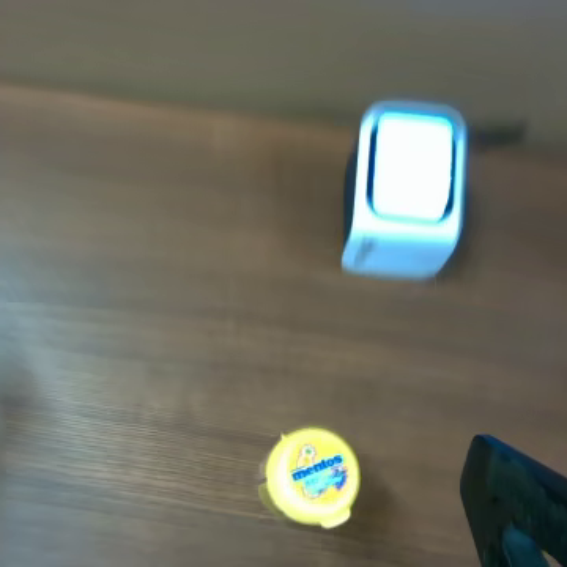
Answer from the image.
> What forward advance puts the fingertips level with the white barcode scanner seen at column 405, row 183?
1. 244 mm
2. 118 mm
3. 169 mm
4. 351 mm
4
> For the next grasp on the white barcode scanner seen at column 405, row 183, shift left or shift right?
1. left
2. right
2
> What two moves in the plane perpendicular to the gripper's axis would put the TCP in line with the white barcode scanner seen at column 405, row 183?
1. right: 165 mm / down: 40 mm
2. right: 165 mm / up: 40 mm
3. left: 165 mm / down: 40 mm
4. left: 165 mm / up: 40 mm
1
